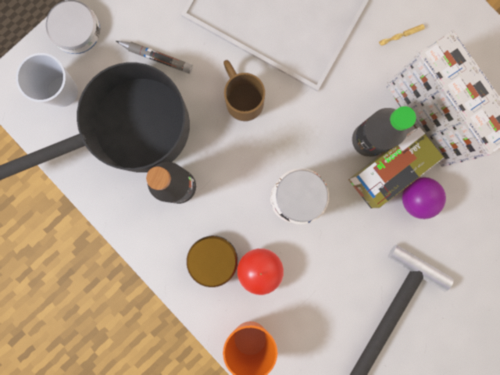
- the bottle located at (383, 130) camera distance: 837 mm
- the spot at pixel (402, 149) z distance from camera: 936 mm
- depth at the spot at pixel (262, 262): 932 mm
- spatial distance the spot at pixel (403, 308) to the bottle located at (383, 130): 318 mm
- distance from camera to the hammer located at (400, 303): 971 mm
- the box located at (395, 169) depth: 935 mm
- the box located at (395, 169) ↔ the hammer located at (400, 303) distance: 225 mm
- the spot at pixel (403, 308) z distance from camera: 973 mm
